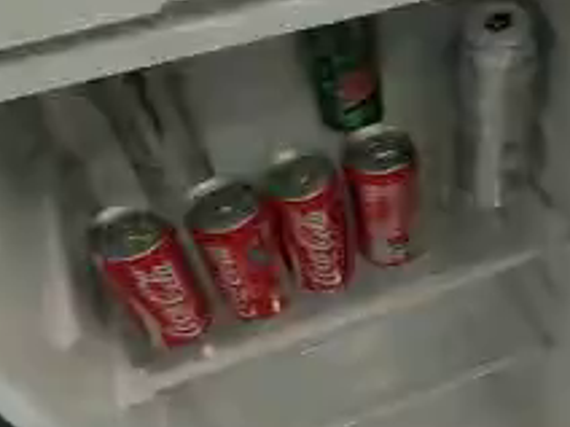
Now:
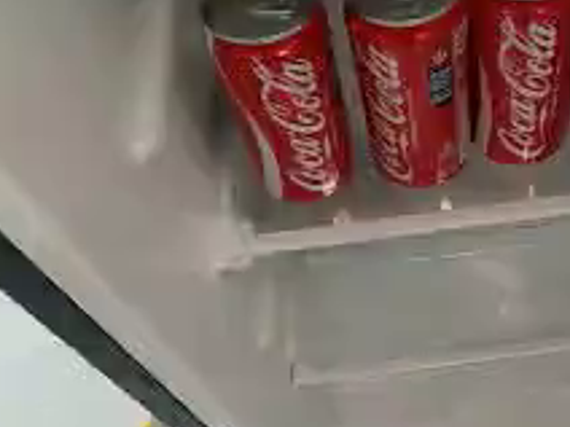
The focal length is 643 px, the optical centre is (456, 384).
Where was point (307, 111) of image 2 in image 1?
[173, 290]
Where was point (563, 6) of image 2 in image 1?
[327, 198]
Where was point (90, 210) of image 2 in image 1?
[46, 389]
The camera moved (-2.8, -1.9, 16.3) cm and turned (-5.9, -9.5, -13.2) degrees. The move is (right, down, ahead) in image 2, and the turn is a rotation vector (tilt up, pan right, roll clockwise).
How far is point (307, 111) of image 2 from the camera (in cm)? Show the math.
Match in image 1: (173, 290)
Lens distortion: small
Corrected for the turn = (173, 290) rotated by (5.9, 9.5, 13.2) degrees = (321, 180)
Disparity in y = 180 − 111 = 69 px
Pixels from centre = 180 − 384 = -204 px
Depth = (focal length × move down − pixels from centre × move ahead) / disparity = (643 × (-1.9) − (-204) × 16.3) / 69 = (-1221.7 − (-3325.2)) / 69 = 2103.5 / 69 = 30.5 cm
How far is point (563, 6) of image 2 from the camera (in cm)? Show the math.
Match in image 1: (327, 198)
Lens distortion: small
Corrected for the turn = (327, 198) rotated by (5.9, 9.5, 13.2) degrees = (486, 114)
Disparity in y = 114 − 6 = 108 px
Pixels from centre = 114 − 384 = -270 px
Depth = (focal length × move down − pixels from centre × move ahead) / disparity = (643 × (-1.9) − (-270) × 16.3) / 108 = (-1221.7 − (-4401)) / 108 = 3179.3 / 108 = 29.4 cm
